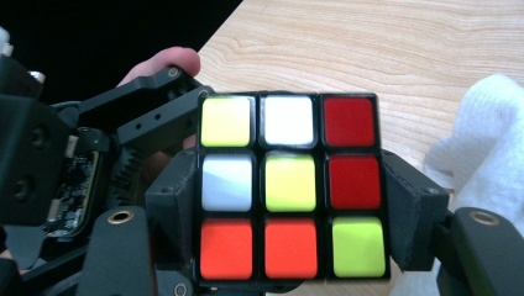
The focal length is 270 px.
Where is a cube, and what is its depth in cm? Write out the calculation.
Position in the image: (291, 185)
Edges: (290, 156), (290, 211)
Apparent span = 211 − 156 = 55 px
Actual span ≈ 1.6 cm
Distance from the camera = focal length × actual span / apparent span = 270 × 1.6 / 55 = 7.9 cm
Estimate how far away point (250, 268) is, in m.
0.076
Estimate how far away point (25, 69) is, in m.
0.100
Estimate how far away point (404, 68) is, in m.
0.210
